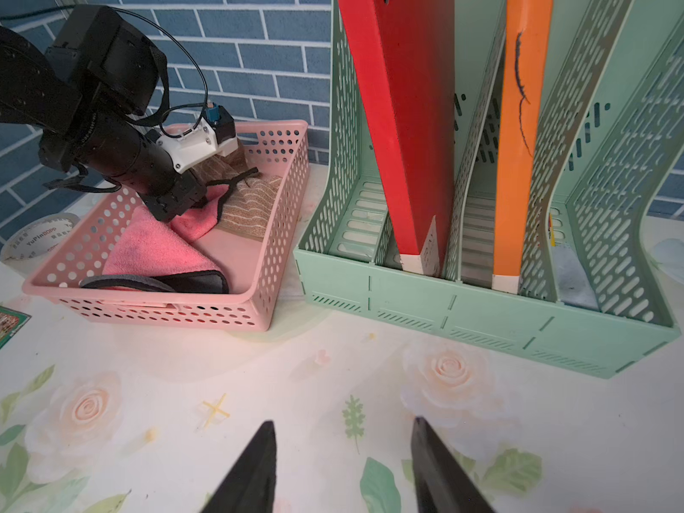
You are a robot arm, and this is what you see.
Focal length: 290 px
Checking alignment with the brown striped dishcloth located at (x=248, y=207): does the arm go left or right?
left
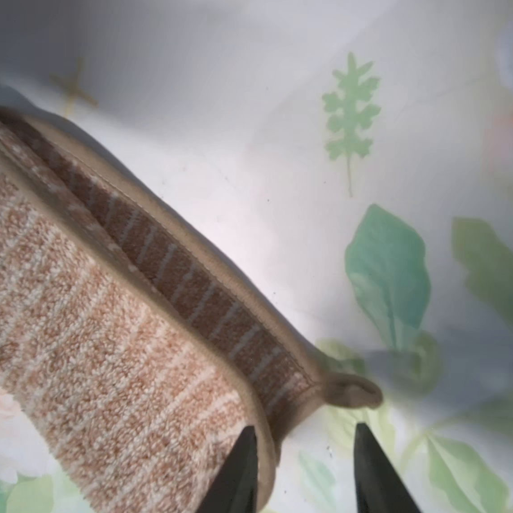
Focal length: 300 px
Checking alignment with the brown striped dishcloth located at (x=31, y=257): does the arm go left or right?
left
